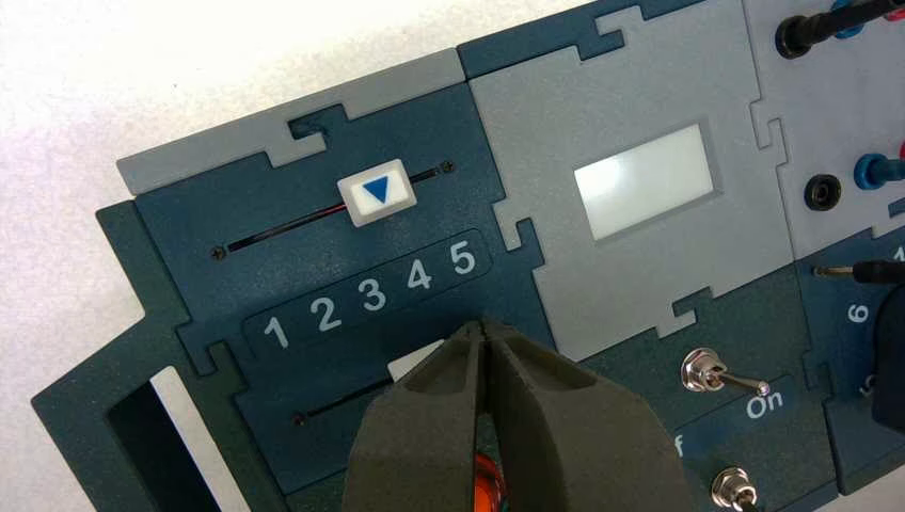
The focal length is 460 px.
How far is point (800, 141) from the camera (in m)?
0.165
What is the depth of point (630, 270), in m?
0.159
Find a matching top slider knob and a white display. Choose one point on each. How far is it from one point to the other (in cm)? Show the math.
Matching top slider knob: at (375, 193), depth ≈ 12.2 cm
White display: at (645, 181), depth ≈ 15.6 cm
Difference across the image ≈ 8.6 cm
Depth difference = 15.6 − 12.2 = 3.4 cm
Total distance = √(difference across the image² + depth difference²) = √(8.6² + 3.4²) = 9.2 cm
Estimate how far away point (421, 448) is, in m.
0.070
